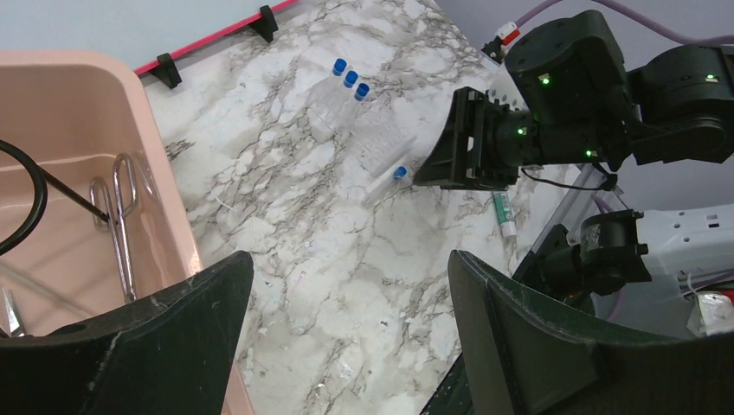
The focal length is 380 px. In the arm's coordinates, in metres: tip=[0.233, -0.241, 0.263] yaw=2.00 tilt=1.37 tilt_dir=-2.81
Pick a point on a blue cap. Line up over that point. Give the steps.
Blue cap: at (350, 79)
Where the gripper would land: (250, 343)
Error right in the picture ≈ 0.059 m
Error up in the picture ≈ 0.275 m
Picture right, in the arm's axes = (cos(yaw), sin(yaw)) = (cos(2.00), sin(2.00)) = (-0.416, 0.909)
Picture up, in the arm's axes = (-sin(yaw), cos(yaw)) = (-0.909, -0.416)
Move = error right × picture right + error up × picture up = 0.059 × (-0.416, 0.909) + 0.275 × (-0.909, -0.416) = (-0.275, -0.061) m
Goal = tip + move = (0.233, -0.241) + (-0.275, -0.061) = (-0.042, -0.302) m
Length of the move = √((-0.275)² + (-0.061)²) = 0.282 m
Lined up before moving (within 0.02 m)? 0.282 ≥ 0.02, so no
